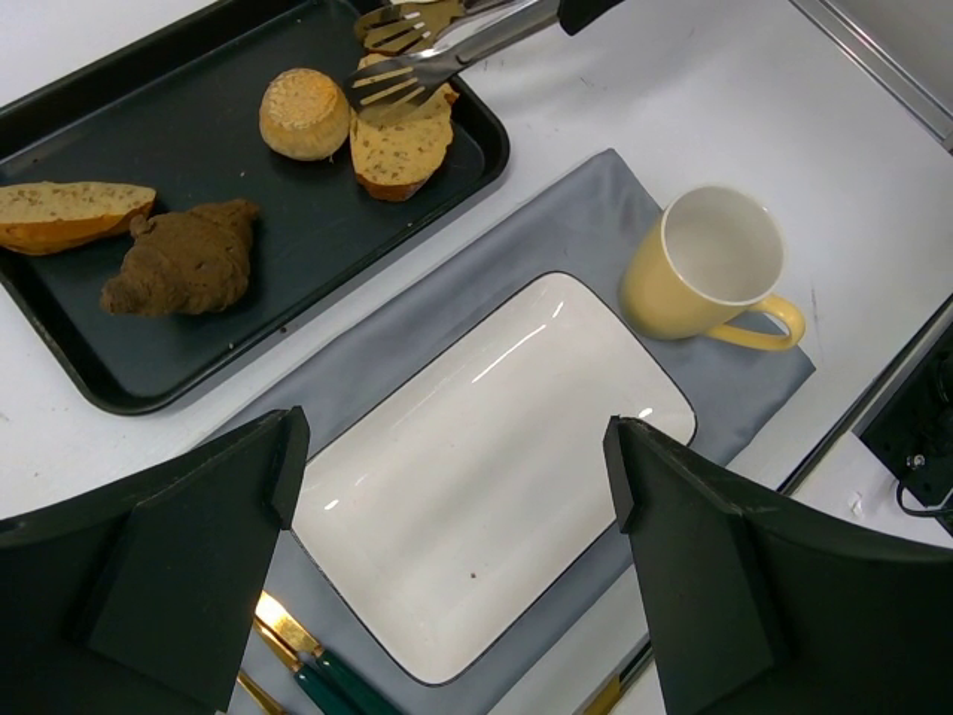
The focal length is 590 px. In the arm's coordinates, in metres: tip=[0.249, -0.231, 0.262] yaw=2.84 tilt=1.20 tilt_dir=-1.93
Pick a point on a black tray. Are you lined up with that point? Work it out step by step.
Black tray: at (298, 283)
Where the gripper would land if lowered vertically: (413, 502)
Offset right in the image ≈ -0.086 m
Offset up in the image ≈ 0.148 m
Image right, in the arm's axes = (cos(yaw), sin(yaw)) = (cos(2.84), sin(2.84)) = (-0.955, 0.297)
Image up, in the arm's axes = (-sin(yaw), cos(yaw)) = (-0.297, -0.955)
Move = offset right × image right + offset up × image up = -0.086 × (-0.955, 0.297) + 0.148 × (-0.297, -0.955) = (0.038, -0.167) m
Goal = tip + move = (0.249, -0.231) + (0.038, -0.167) = (0.287, -0.398) m
Distance to move = √(0.038² + (-0.167)²) = 0.171 m
Lined up (within 0.02 m)? 0.171 ≥ 0.02, so no
